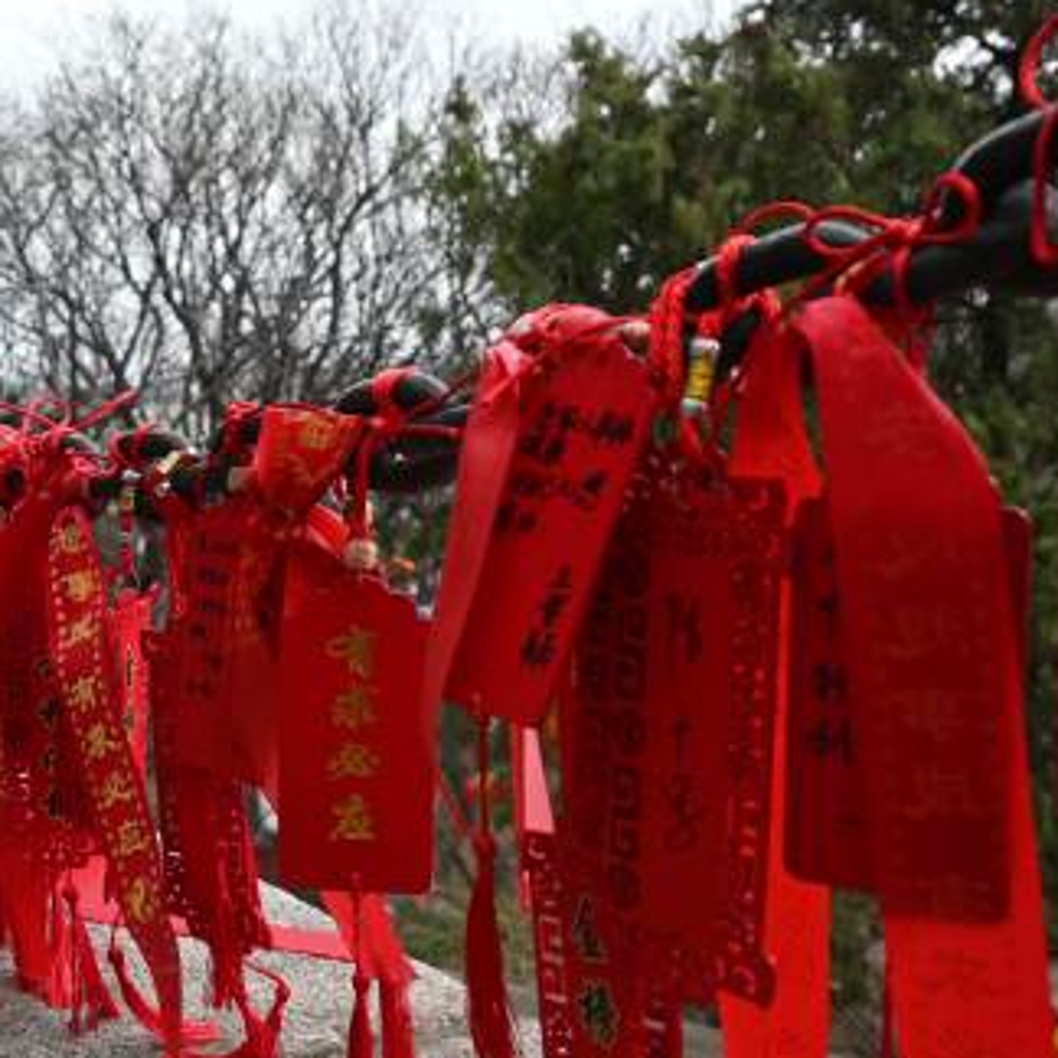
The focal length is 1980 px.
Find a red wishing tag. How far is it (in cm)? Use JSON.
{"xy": [919, 622], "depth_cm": 69.8}
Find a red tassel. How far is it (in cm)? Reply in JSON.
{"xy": [491, 984], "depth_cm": 84.5}
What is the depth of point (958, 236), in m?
0.71
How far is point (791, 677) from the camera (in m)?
0.74
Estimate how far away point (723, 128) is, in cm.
332.0
